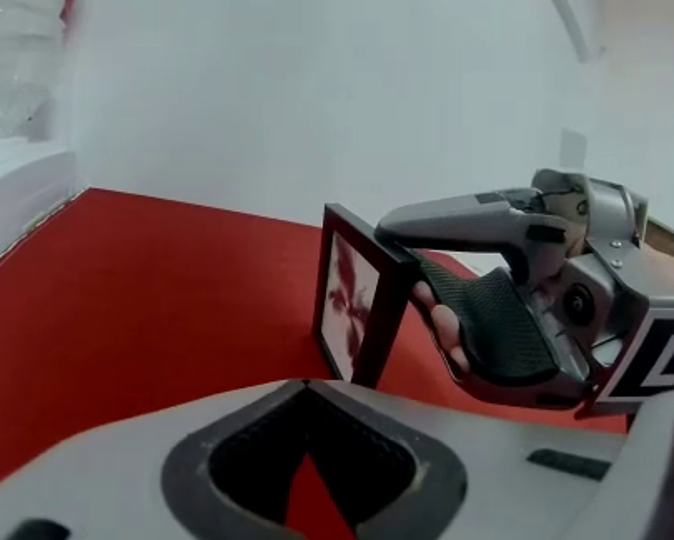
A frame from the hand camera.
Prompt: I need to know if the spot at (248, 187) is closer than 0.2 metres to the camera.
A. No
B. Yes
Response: A

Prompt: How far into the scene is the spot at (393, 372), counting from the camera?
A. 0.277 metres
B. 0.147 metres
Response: A

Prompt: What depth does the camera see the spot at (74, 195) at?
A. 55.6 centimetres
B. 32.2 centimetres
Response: B

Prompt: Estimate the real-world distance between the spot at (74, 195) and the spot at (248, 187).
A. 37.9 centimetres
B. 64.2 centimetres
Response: A

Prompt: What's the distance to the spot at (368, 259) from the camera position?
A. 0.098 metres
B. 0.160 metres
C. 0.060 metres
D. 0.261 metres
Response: B

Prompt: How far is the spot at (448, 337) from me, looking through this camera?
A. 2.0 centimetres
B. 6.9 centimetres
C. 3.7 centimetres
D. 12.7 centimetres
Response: D

